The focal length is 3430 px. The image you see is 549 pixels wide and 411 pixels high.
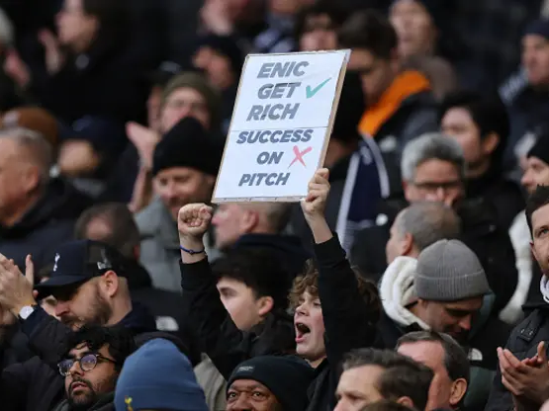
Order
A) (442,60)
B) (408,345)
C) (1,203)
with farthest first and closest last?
(442,60), (1,203), (408,345)

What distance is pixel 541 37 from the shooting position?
85.1ft

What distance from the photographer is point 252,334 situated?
17891mm

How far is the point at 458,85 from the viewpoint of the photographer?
91.9 ft

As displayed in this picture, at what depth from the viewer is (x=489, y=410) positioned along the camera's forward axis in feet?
52.5

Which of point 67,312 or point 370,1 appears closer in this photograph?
point 67,312

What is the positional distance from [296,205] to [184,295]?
4563 millimetres

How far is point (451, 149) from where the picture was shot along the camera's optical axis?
20406 millimetres

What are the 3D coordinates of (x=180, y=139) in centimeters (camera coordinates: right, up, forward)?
(-59, 41, 2148)

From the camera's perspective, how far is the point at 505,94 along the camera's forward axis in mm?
27750

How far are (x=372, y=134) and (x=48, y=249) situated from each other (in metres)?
3.46

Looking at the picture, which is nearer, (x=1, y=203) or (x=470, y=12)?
(x=1, y=203)

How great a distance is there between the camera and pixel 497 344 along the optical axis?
1770cm

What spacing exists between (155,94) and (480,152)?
5826mm

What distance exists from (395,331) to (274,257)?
1.14 metres

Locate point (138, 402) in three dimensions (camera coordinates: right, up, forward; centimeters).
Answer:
(-55, -81, 1404)

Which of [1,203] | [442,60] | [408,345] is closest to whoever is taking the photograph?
[408,345]

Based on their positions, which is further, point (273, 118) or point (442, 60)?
point (442, 60)

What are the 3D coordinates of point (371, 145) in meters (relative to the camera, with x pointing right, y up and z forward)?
(0.63, 0.39, 22.45)

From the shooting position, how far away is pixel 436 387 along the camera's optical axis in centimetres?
1537

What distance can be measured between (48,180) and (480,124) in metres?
2.87

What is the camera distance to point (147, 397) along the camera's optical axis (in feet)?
46.0

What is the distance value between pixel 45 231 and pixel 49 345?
4.67 m
